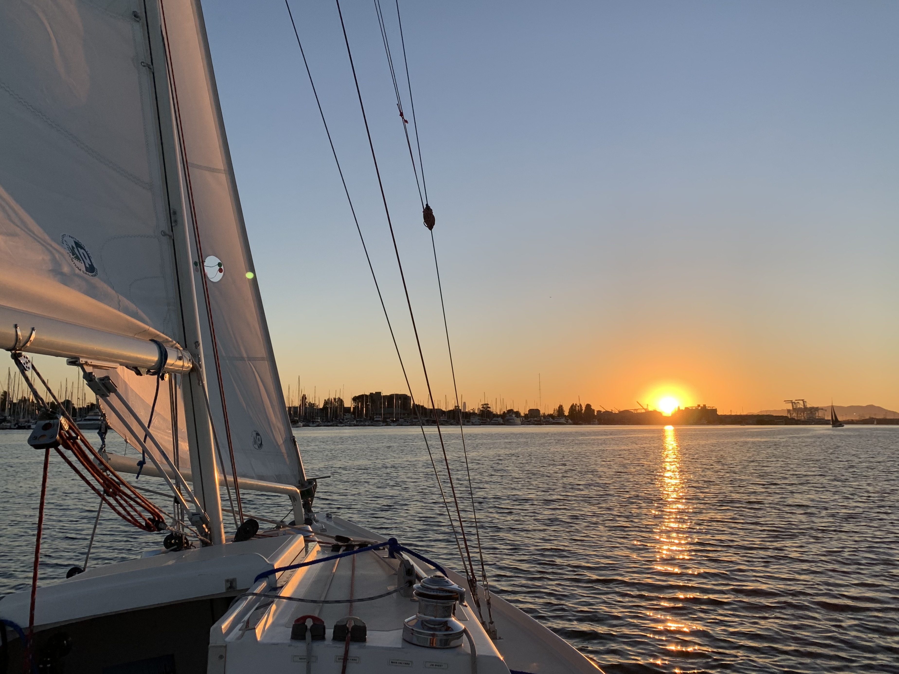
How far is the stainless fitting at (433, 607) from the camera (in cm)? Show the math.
Endpoints: (434, 575), (434, 647)
Physical size ≈ 14.8 cm
Size in pixels = 647 − 575 = 72 px
Focal length ≈ 670 px
Distance = focal length × physical size / size in pixels = 670 × 14.8 / 72 = 137.7 cm
